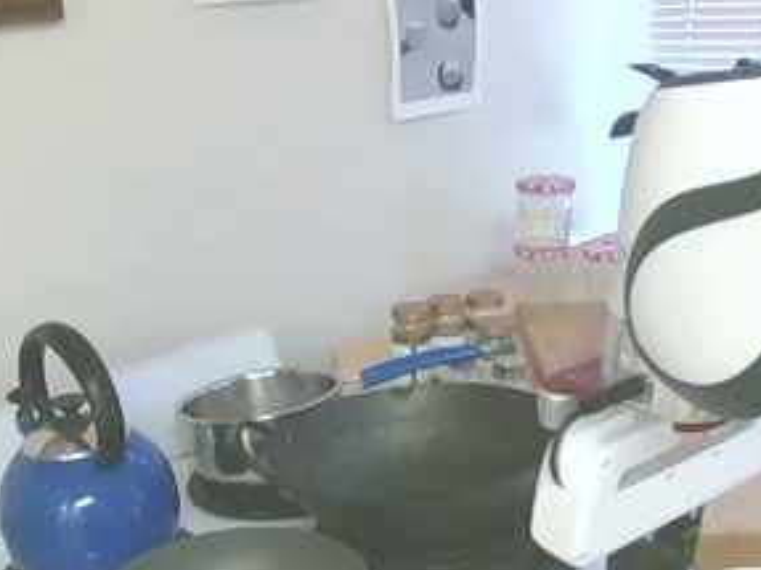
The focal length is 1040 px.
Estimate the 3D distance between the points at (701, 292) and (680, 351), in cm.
2.8
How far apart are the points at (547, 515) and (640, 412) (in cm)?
7.7
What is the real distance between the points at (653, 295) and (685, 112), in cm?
12.7
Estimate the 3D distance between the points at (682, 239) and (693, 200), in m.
0.02
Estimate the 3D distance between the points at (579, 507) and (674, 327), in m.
0.15
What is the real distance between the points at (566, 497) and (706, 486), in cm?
11.7
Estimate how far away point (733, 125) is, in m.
0.50
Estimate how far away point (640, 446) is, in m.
0.57
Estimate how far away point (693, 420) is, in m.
0.58
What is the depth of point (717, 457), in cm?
62.0
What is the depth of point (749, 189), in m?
0.41
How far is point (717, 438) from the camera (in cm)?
61.8
